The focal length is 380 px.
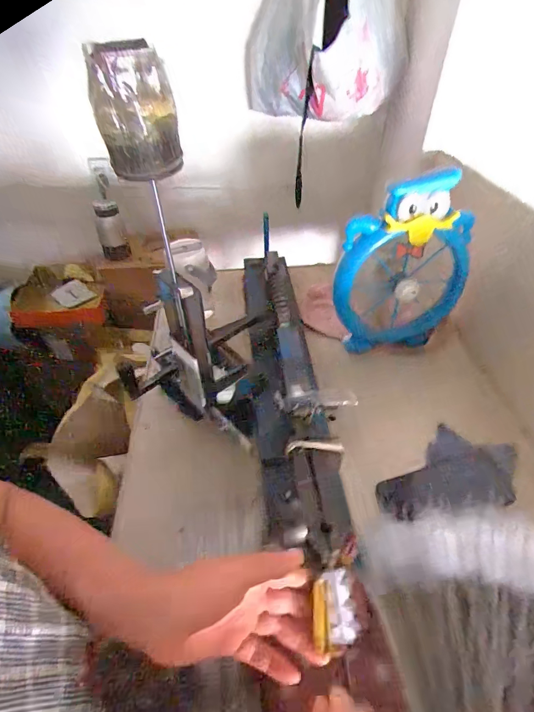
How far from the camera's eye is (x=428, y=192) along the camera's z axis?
558 millimetres

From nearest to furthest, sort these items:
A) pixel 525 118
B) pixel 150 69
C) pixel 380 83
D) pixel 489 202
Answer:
pixel 150 69, pixel 489 202, pixel 380 83, pixel 525 118

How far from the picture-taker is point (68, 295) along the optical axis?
126.9cm

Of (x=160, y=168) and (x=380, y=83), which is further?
(x=380, y=83)

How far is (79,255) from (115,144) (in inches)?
43.58

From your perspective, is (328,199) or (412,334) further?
(328,199)

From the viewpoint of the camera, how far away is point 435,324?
2.308 feet

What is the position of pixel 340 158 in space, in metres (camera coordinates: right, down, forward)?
(0.240, -0.647, 1.239)

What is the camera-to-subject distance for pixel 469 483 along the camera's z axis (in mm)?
502

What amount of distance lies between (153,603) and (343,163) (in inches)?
52.57

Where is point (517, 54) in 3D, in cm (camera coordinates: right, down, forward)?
(55.3, -66.4, 83.3)

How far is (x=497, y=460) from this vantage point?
51.0 cm

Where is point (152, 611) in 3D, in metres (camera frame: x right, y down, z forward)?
(-0.081, 0.181, 0.268)

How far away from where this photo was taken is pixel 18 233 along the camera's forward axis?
1.188 metres

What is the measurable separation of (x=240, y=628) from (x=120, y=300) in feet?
3.848

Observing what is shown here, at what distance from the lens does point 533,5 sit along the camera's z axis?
75.4 cm

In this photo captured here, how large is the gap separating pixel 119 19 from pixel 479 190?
0.598m

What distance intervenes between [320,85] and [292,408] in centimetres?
68.7

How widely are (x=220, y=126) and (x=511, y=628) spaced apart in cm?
83.8

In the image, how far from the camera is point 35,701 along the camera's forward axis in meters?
0.222

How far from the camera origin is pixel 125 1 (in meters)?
0.229

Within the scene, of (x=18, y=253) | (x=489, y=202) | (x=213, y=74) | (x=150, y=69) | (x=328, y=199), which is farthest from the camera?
(x=328, y=199)

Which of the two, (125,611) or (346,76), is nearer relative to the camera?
(125,611)
